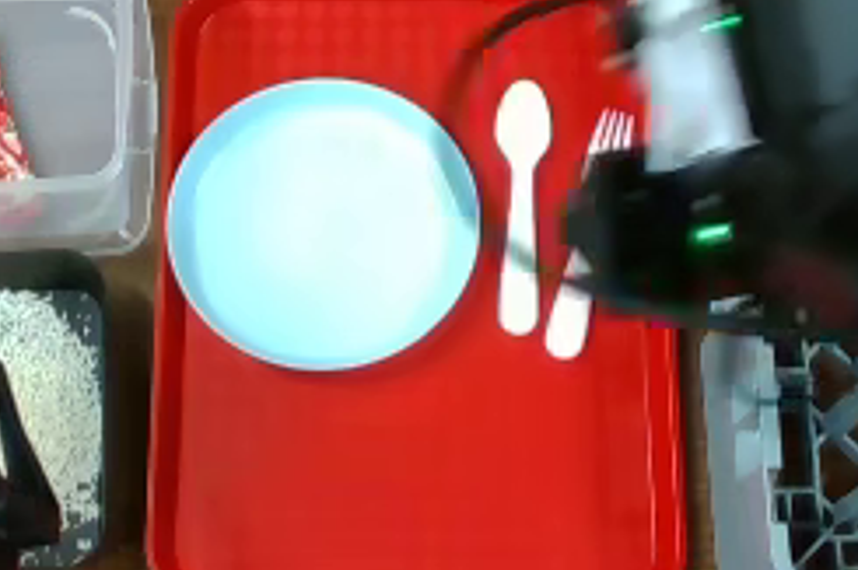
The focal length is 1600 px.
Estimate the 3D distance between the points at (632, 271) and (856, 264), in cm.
16.0
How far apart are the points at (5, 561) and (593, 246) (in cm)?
29.7
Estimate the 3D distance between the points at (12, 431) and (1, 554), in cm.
5.6
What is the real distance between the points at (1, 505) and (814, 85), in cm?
38.1
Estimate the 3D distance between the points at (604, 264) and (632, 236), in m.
0.02
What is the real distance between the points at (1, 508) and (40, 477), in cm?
4.0
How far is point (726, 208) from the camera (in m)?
0.60
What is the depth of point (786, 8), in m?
0.52
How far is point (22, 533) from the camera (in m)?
0.72
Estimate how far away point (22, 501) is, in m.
0.70
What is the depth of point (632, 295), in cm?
63.8
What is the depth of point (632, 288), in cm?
63.8
